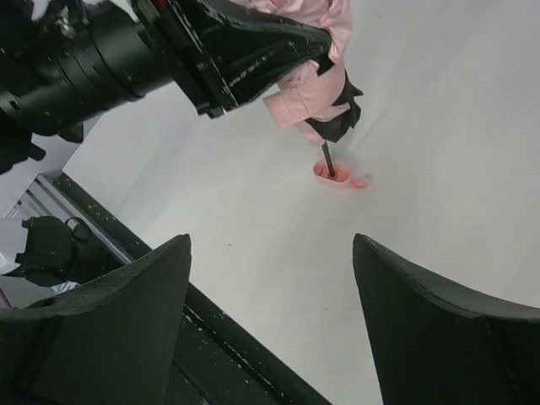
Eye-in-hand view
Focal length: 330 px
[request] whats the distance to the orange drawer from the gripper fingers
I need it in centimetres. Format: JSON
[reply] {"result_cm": null}
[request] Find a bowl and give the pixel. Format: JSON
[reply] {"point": null}
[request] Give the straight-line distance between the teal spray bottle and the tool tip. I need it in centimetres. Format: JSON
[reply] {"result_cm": null}
